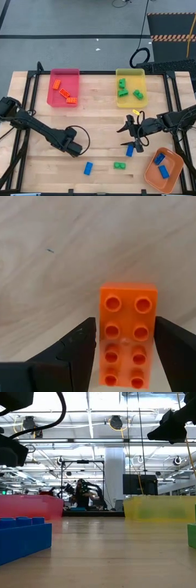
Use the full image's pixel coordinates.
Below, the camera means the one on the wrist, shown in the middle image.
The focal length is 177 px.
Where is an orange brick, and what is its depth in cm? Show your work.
Pixel: (128, 313)
Edges: (99, 332), (153, 337)
Size in the image = √((153 - 99)² + (337 - 332)²) = 54 px
Physical size ≈ 3.0 cm
Distance from the camera = focal length × physical size / size in the image = 177 × 3.0 / 54 = 9.8 cm
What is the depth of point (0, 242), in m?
0.119
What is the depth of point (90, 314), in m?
0.125
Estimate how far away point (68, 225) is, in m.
0.111
